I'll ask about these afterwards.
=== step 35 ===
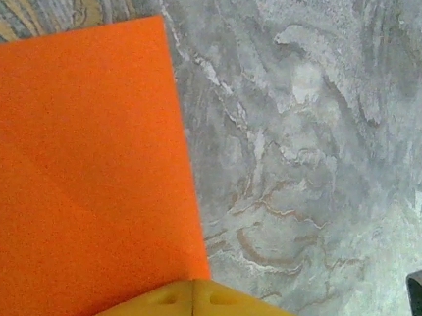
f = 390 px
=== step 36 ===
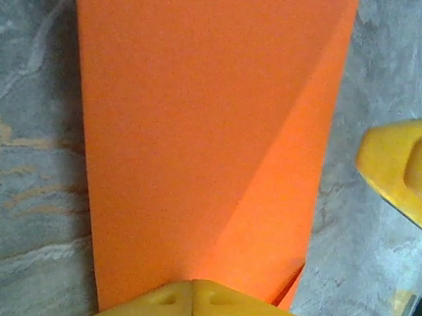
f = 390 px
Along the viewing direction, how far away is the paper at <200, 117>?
8.1cm
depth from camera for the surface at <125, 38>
6.3cm
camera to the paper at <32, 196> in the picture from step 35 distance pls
6.0cm
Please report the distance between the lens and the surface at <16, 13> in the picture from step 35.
5.8cm
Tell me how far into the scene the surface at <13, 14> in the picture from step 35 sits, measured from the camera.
5.8cm
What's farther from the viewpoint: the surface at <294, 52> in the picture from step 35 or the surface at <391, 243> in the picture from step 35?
the surface at <391, 243> in the picture from step 35
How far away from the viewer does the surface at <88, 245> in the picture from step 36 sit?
7.2cm
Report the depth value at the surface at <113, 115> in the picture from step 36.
6.5cm
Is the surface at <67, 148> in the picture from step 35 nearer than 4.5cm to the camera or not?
no
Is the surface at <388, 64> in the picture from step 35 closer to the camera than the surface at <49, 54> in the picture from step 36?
no
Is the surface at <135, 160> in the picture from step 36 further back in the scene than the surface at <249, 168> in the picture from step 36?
no
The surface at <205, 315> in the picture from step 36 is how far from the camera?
7.2cm
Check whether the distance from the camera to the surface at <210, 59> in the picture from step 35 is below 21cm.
yes
